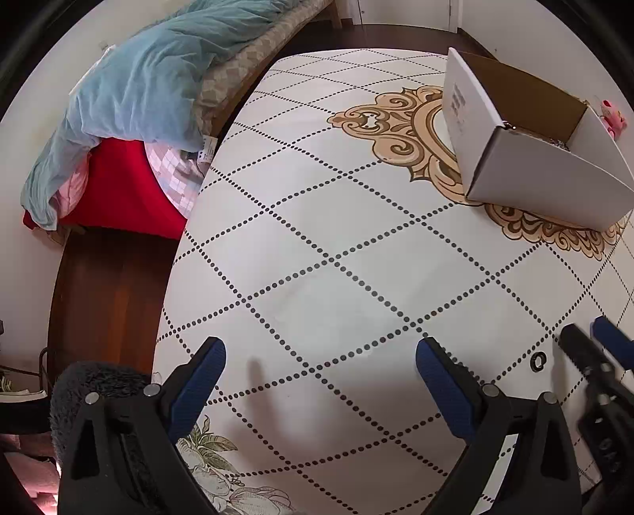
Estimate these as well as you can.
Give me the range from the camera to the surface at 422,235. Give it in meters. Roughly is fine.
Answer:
0.14
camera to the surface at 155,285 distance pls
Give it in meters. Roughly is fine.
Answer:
0.71
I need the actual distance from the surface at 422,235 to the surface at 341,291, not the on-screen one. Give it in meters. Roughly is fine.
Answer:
0.06
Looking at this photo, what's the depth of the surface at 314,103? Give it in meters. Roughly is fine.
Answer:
0.21
